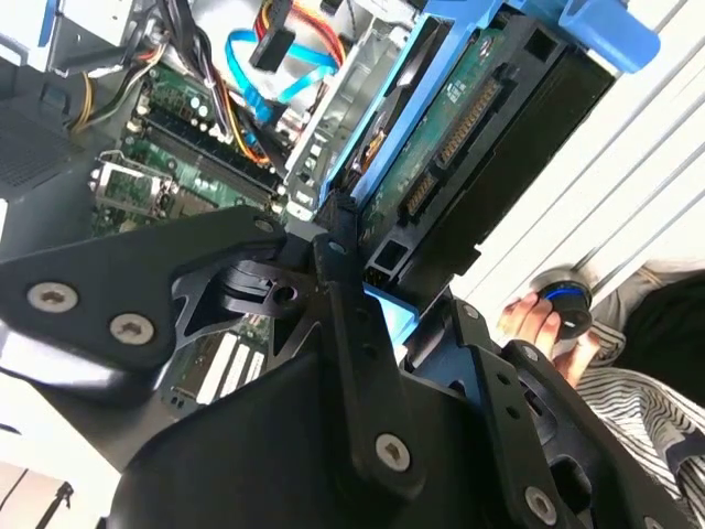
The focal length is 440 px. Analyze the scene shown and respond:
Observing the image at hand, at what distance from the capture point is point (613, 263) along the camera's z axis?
48.2cm

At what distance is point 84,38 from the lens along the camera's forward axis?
0.886 ft

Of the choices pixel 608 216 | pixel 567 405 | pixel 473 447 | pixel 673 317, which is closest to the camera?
pixel 473 447

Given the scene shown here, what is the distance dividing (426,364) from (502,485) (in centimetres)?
5.3

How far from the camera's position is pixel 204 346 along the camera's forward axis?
19.63 inches

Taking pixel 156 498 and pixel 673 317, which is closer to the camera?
pixel 156 498

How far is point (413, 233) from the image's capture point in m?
0.12

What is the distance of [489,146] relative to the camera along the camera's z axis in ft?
0.34

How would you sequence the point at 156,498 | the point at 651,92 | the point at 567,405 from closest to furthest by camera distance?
the point at 156,498 < the point at 567,405 < the point at 651,92

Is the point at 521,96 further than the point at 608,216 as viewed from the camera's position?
No

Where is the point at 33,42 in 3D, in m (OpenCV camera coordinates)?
(-0.174, -0.121, 0.238)

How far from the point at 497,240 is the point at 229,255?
42.6cm

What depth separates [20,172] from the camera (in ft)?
1.08

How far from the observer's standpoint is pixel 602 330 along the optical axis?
74.4 centimetres

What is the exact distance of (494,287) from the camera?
0.51 metres

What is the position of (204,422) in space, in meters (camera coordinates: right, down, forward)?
(-0.021, 0.023, 0.063)

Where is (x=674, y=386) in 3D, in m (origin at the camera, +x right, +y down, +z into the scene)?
(0.501, 0.191, 0.667)

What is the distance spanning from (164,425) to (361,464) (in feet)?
0.10

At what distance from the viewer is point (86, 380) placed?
6.2 centimetres

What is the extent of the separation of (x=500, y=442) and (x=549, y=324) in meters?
0.42

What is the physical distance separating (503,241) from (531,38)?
406 mm

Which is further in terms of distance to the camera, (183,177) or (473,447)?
(183,177)

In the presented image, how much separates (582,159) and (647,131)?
0.06 metres
